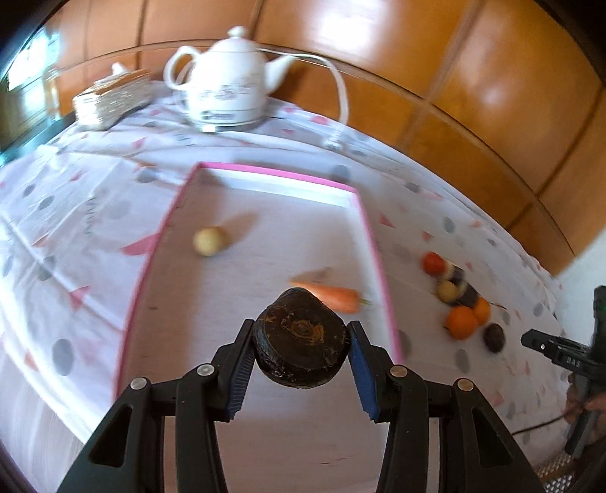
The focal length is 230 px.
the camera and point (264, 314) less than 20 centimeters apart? Yep.
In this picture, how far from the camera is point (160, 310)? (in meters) 0.153 meters.
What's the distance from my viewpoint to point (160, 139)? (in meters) 0.279 meters.
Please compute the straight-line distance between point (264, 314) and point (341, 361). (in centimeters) 4.2 centimeters.
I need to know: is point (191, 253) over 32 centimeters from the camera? Nope.
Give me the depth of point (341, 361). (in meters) 0.098 meters.
